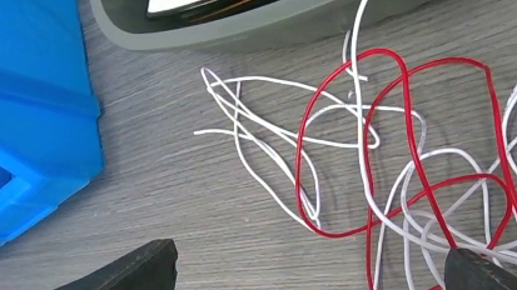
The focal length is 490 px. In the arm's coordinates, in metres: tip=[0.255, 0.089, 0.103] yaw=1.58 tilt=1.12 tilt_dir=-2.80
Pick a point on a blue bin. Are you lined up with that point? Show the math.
Blue bin: at (8, 143)
Spot straight below the gripper: (419, 263)
Offset right in the picture ≈ -0.224 m
Offset up in the picture ≈ 0.070 m
Picture right, in the arm's axes = (cos(yaw), sin(yaw)) = (cos(1.58), sin(1.58)) = (-0.009, 1.000)
Picture up, in the arm's axes = (-sin(yaw), cos(yaw)) = (-1.000, -0.009)
Move = offset right × picture right + offset up × picture up = -0.224 × (-0.009, 1.000) + 0.070 × (-1.000, -0.009) = (-0.068, -0.225) m
New position = tip + move = (0.255, 0.089) + (-0.068, -0.225) = (0.187, -0.136) m
Distance to move = √((-0.068)² + (-0.225)²) = 0.235 m
Lined up (within 0.02 m)? 0.235 ≥ 0.02, so no
